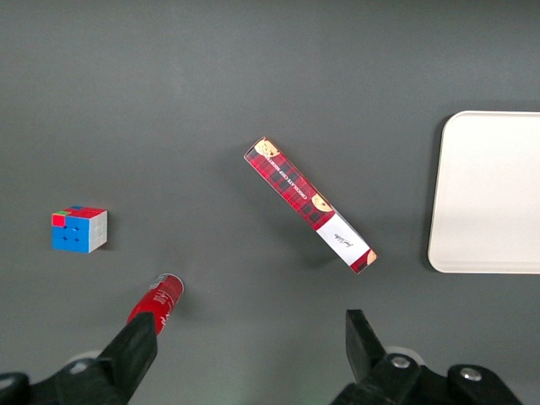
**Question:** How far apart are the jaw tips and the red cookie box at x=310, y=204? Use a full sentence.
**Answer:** From the end effector fingertips to the red cookie box at x=310, y=204 it is 11.7 inches.

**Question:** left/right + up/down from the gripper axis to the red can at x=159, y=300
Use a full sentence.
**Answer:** To line the gripper up with the red can at x=159, y=300 in its own frame, it should move 6.0 inches to the left and 5.3 inches down.

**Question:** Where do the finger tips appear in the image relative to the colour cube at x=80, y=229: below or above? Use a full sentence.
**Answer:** In the image, the finger tips are below the colour cube at x=80, y=229.

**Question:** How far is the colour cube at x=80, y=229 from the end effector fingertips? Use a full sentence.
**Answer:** The gap between the jaw tips and the colour cube at x=80, y=229 is about 16.8 inches.

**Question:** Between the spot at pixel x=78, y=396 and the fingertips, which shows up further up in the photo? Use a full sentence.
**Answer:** In the photo, the fingertips appear further up.

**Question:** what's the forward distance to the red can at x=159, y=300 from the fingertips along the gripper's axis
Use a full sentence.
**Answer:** The approach depth from the fingertips to the red can at x=159, y=300 is about 11.7 inches.

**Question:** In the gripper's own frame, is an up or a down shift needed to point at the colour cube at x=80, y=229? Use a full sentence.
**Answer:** For pointing at the colour cube at x=80, y=229, the required vertical shift in gripper coordinates is down.

